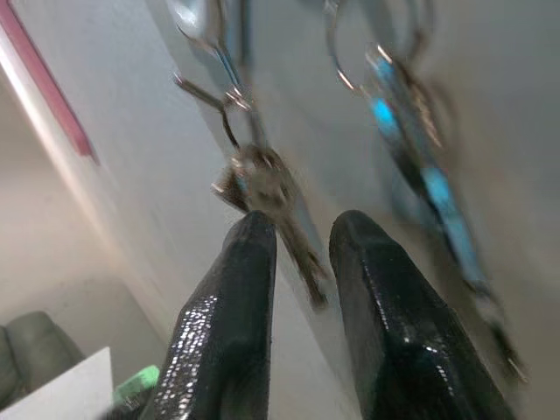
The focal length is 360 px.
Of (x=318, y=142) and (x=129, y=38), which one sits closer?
(x=318, y=142)

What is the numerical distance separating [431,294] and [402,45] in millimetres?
49

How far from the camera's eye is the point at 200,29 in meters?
0.114

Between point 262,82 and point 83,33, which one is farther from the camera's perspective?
point 83,33

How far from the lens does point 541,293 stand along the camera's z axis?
0.230 ft

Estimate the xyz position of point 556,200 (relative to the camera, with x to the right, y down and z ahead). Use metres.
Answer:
(0.048, -0.001, 0.061)

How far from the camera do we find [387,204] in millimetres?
92

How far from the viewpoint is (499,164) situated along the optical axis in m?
0.065

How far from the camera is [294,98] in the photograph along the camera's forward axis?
10.4 centimetres

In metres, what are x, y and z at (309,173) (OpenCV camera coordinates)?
(0.010, -0.011, 0.115)

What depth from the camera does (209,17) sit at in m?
0.110

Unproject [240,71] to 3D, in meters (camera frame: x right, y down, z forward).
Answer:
(-0.013, -0.046, 0.119)

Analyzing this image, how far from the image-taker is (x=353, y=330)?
0.081m

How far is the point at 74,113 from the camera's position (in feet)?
1.547

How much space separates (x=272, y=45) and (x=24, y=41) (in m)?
0.543

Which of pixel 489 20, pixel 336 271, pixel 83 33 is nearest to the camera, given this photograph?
pixel 489 20

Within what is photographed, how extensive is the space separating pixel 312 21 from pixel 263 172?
0.054 meters

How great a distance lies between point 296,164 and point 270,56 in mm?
35

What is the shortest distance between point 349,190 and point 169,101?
0.137 meters

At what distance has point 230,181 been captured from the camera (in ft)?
0.419

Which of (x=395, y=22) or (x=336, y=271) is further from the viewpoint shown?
(x=336, y=271)

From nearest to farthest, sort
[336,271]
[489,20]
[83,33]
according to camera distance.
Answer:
[489,20], [336,271], [83,33]

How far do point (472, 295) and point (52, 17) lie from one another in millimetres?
398
